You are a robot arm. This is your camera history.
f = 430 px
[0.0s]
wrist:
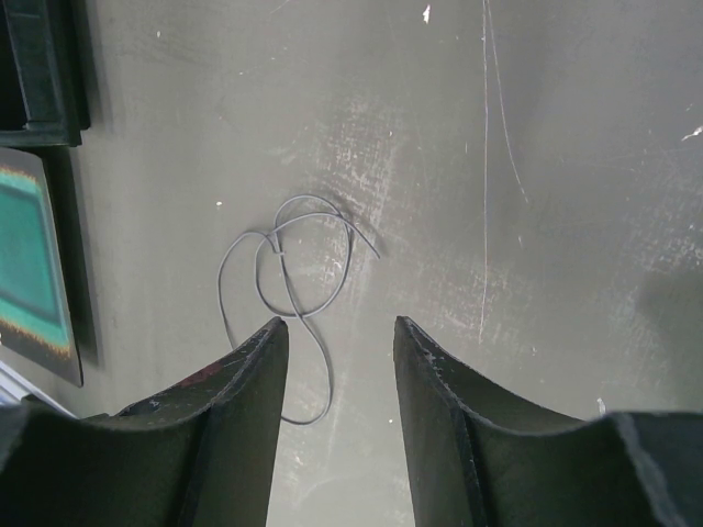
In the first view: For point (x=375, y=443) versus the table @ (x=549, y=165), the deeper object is point (x=375, y=443).
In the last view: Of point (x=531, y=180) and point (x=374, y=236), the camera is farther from point (x=374, y=236).
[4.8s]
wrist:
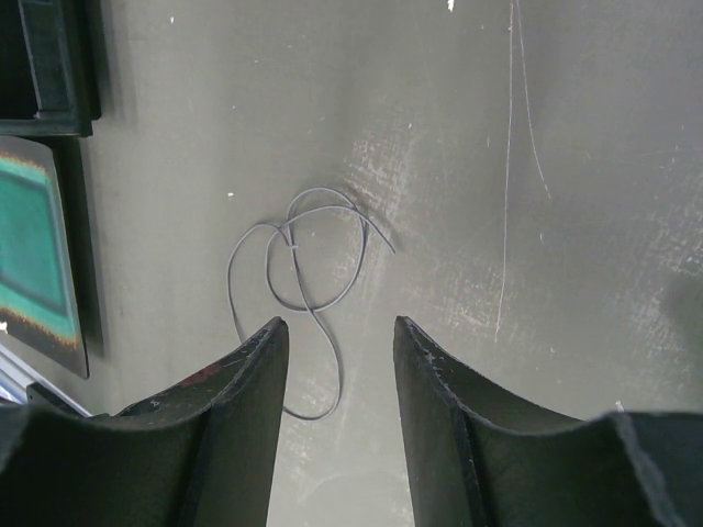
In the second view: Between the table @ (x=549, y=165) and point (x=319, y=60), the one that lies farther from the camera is point (x=319, y=60).
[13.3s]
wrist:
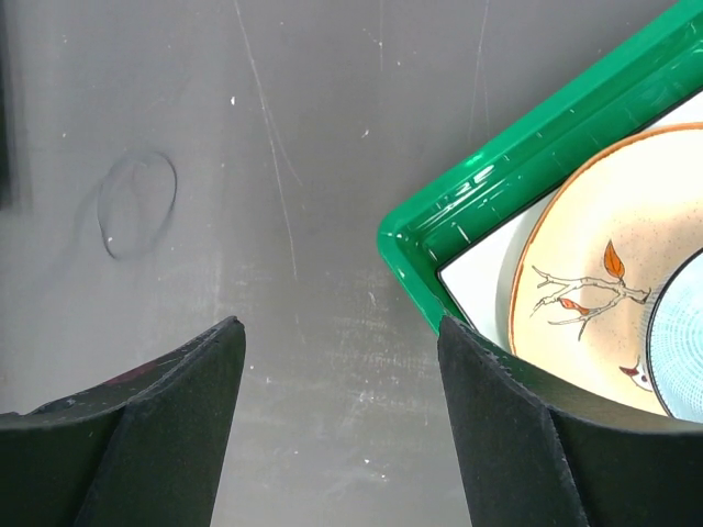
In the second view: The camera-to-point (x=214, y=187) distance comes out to 10.7 inches.
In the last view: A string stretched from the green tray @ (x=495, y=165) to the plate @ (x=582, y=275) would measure 3.4 inches.
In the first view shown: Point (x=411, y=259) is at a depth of 8.6 inches.
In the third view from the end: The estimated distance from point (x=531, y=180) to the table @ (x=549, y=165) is 0.4 inches.
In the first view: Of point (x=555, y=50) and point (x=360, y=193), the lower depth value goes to point (x=555, y=50).
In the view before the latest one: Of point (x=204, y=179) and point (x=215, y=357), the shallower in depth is point (x=204, y=179).
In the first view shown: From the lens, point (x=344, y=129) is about 8.5 inches away.
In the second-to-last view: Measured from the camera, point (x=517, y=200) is 7.4 inches away.
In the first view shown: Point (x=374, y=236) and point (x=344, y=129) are 2.2 inches apart.
